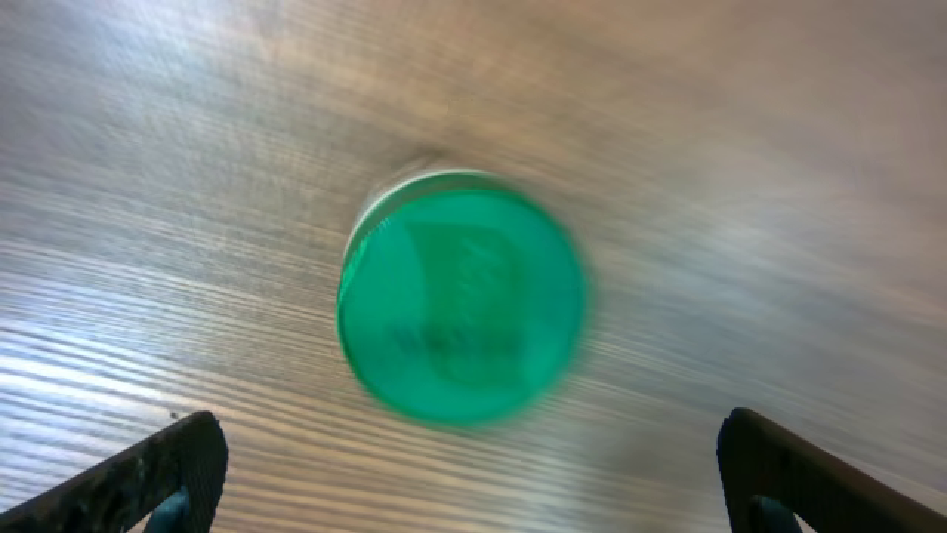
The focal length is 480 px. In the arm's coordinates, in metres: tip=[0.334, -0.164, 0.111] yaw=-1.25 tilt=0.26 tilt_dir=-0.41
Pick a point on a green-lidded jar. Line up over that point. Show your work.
Green-lidded jar: at (462, 308)
Spot straight below the gripper: (445, 349)
Error right in the image ≈ 0.005 m
Error up in the image ≈ 0.012 m
Image right, in the arm's axes = (cos(yaw), sin(yaw)) = (cos(-1.25), sin(-1.25)) = (0.315, -0.949)
Image up, in the arm's axes = (-sin(yaw), cos(yaw)) = (0.949, 0.315)
Move = error right × image right + error up × image up = 0.005 × (0.315, -0.949) + 0.012 × (0.949, 0.315) = (0.013, -0.001) m
Goal = tip + move = (0.334, -0.164) + (0.013, -0.001) = (0.347, -0.165) m
Distance to move = √(0.013² + (-0.001)²) = 0.013 m
Already lined up (within 0.02 m)? 0.013 < 0.02, so yes
